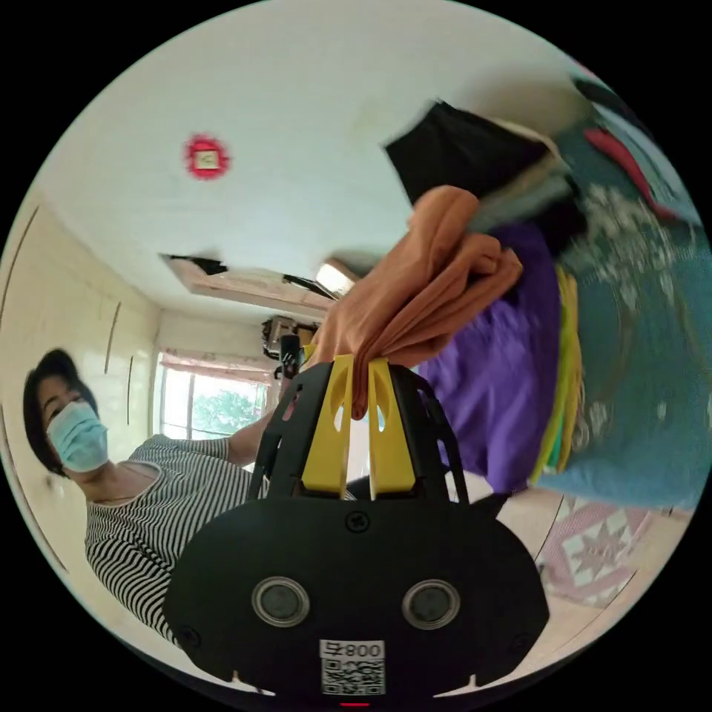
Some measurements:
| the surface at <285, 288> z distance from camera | 3.1 metres. |
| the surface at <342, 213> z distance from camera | 1.3 metres. |
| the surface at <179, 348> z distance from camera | 4.2 metres. |
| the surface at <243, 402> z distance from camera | 5.0 metres. |
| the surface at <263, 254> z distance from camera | 2.0 metres. |
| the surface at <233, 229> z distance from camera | 1.5 metres. |
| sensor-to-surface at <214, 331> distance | 4.5 metres. |
